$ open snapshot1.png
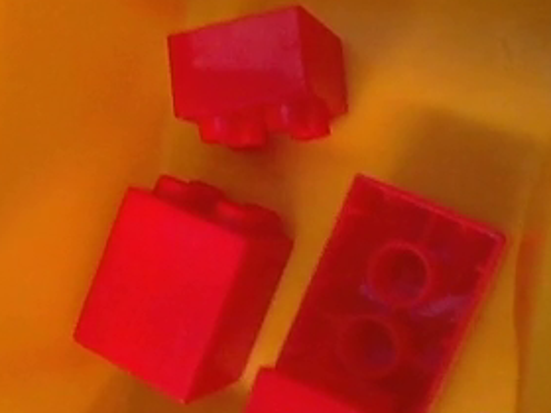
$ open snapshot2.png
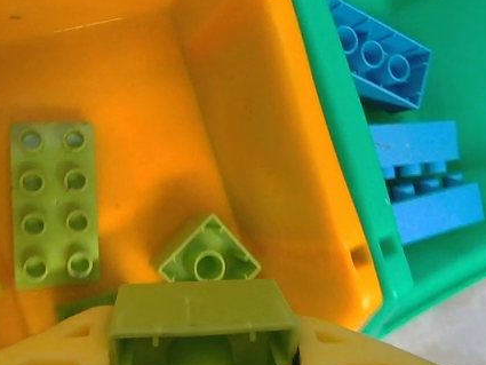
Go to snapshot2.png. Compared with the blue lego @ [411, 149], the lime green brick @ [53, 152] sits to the left in the photo.
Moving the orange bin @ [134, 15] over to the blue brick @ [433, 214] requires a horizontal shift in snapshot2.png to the right.
